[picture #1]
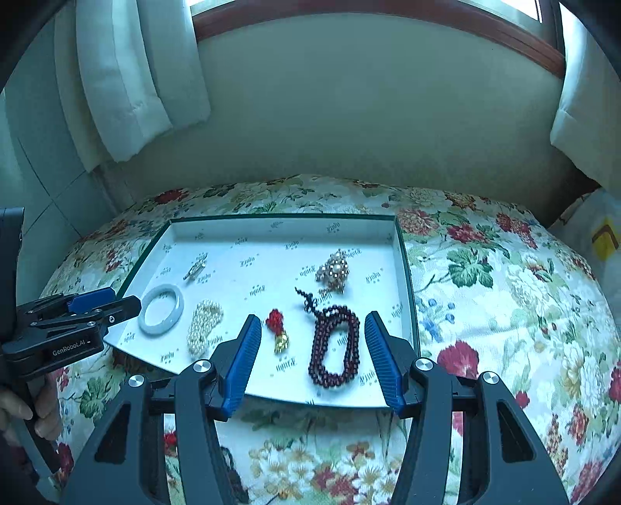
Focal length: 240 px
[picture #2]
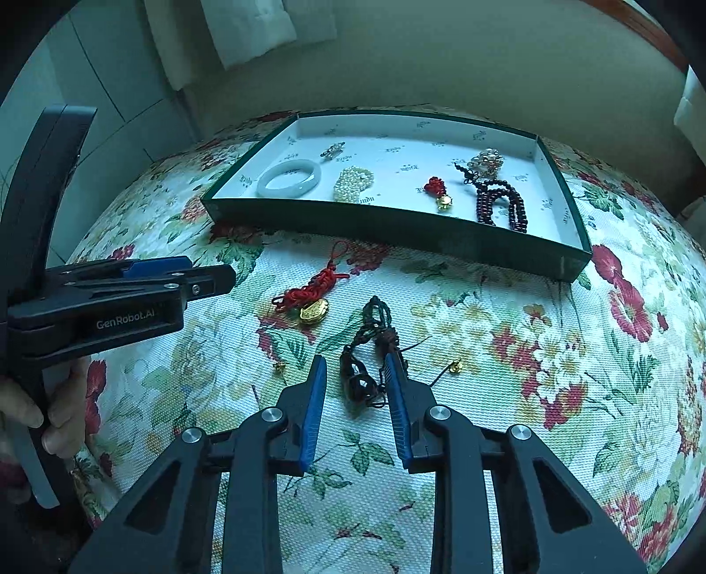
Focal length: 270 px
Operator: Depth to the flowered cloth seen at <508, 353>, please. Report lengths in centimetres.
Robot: about 14 cm
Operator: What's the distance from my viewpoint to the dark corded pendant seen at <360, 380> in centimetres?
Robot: about 13 cm
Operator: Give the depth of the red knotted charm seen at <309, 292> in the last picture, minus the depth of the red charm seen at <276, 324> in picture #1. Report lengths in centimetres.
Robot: -4 cm
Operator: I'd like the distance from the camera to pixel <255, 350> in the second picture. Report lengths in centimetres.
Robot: about 16 cm
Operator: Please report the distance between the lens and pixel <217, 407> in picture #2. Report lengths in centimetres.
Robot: about 14 cm
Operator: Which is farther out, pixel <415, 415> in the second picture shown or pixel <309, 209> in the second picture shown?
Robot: pixel <309, 209> in the second picture shown
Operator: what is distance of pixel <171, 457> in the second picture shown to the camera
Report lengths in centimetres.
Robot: about 5 cm
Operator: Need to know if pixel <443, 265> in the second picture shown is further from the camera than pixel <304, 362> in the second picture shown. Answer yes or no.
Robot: yes
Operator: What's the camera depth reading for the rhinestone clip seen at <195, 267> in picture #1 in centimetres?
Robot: about 28 cm
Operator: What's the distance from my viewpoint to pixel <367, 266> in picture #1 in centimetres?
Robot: about 26 cm
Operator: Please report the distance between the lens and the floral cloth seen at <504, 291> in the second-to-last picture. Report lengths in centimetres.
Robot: about 22 cm
